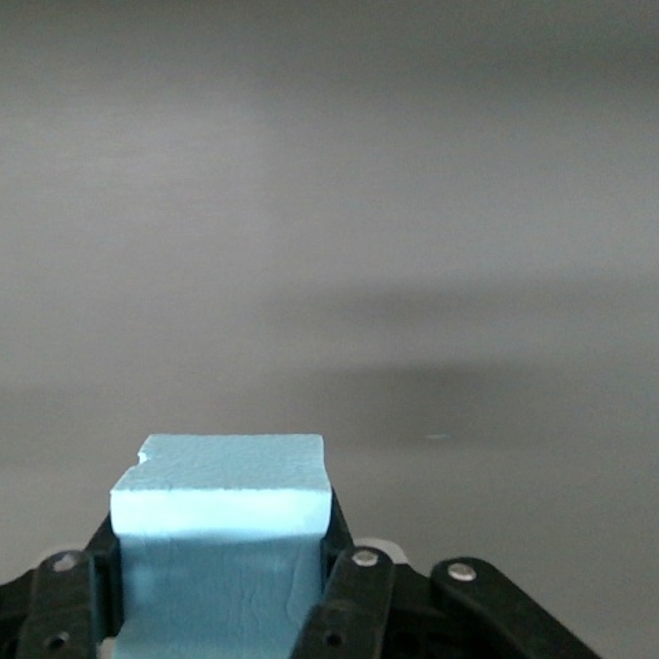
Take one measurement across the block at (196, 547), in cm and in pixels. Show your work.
True size: about 4.9 cm
Edge pixels: (121, 547), (319, 547)
Size in the image = 319 - 121 = 198 px
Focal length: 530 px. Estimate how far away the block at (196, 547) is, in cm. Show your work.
Depth = focal length * true size / size in the image = 530 * 4.9 / 198 = 13.1 cm
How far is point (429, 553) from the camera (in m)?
0.468
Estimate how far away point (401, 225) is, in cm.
40.6
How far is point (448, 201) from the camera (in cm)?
40.1
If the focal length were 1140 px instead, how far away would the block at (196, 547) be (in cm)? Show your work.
Depth = focal length * true size / size in the image = 1140 * 4.9 / 198 = 28.2 cm
